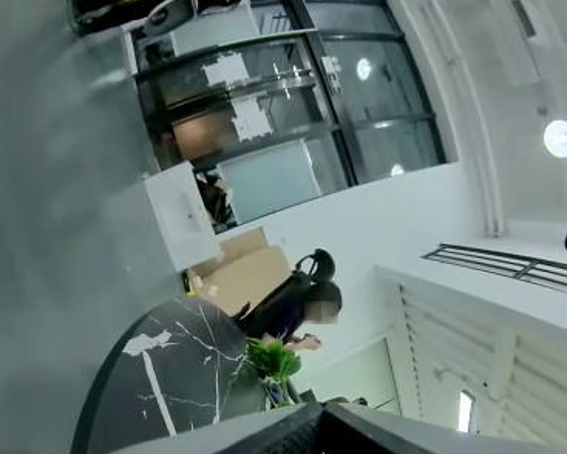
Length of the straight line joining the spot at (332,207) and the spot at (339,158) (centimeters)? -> Approx. 91.0 cm.
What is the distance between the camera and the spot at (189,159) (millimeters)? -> Approx. 3195 mm.
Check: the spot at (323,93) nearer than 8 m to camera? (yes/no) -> Yes.
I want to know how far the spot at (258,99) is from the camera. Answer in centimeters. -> Approx. 332.7 cm.
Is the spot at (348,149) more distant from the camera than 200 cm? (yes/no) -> Yes.
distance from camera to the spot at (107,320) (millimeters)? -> Approx. 973 mm.
